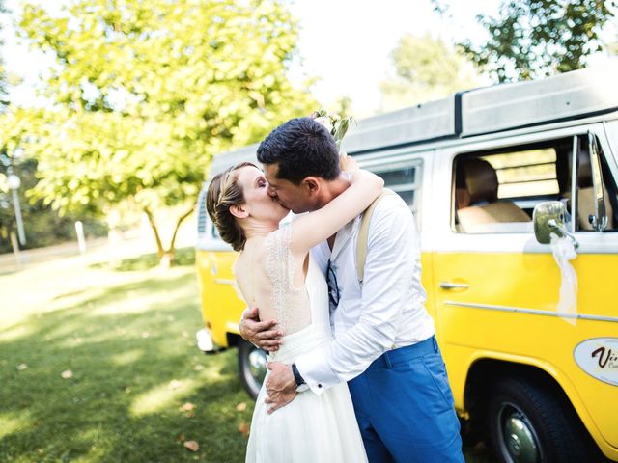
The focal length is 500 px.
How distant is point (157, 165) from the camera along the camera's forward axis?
991cm

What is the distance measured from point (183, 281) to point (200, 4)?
20.5 ft

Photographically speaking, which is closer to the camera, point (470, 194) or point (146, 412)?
point (470, 194)

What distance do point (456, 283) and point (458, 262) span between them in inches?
4.7

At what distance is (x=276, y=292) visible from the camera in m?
1.81

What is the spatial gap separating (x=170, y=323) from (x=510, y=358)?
6168 mm

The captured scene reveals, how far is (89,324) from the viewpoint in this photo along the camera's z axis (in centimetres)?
819

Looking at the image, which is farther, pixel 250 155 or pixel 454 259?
pixel 250 155

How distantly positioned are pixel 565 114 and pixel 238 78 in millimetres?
6973

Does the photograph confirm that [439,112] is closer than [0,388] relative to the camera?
Yes

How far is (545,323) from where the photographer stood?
2543mm

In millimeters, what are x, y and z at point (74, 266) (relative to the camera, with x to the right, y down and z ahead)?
(-8528, 1284, 18109)

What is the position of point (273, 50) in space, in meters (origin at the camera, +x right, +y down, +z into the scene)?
(-0.58, -2.97, 8.16)

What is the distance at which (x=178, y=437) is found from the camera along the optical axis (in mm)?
4000

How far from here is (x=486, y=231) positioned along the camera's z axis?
9.56 ft

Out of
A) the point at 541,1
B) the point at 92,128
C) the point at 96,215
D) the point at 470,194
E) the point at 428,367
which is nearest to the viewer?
the point at 428,367

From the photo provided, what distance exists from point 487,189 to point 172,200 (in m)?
9.69

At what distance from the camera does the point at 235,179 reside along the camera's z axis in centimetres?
189

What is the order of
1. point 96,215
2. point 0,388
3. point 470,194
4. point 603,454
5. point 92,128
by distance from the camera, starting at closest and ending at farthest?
1. point 603,454
2. point 470,194
3. point 0,388
4. point 92,128
5. point 96,215

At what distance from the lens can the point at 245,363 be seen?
4703 mm

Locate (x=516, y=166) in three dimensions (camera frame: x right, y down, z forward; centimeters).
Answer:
(146, -46, 351)

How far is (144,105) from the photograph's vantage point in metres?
10.2

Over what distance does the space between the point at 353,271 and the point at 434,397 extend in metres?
0.54
